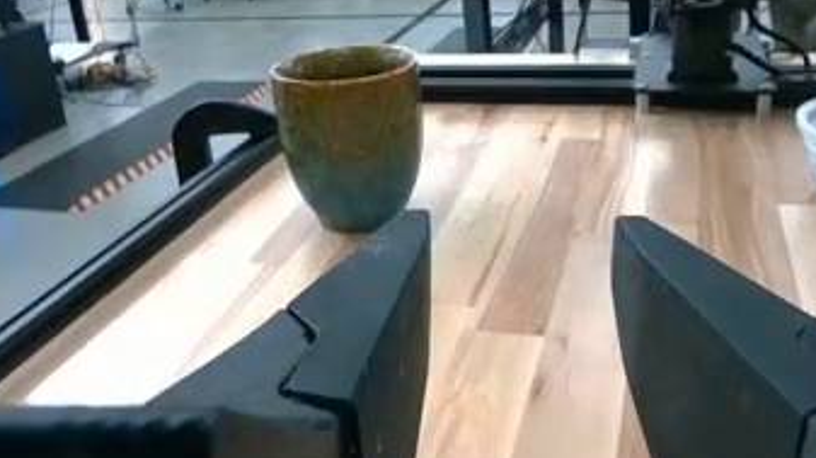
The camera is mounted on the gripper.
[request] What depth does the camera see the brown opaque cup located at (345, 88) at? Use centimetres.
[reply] The brown opaque cup located at (345, 88) sits about 49.9 centimetres away.
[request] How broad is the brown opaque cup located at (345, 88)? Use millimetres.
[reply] roughly 93 millimetres
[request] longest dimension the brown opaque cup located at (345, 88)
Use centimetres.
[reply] Around 13.1 centimetres, longest side.
